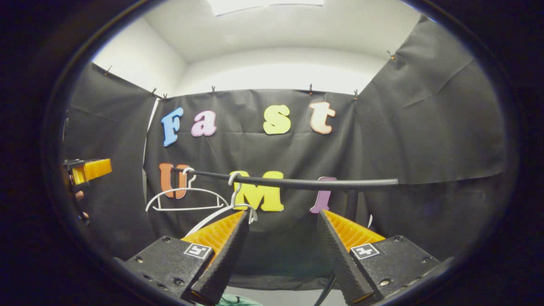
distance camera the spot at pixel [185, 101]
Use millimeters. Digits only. 971
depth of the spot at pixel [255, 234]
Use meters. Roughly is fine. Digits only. 0.79
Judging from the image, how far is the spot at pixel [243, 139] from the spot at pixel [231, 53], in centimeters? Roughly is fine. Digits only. 195
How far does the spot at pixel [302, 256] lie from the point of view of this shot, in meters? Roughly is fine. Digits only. 0.76
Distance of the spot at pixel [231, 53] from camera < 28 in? No
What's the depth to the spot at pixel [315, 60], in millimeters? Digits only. 1549
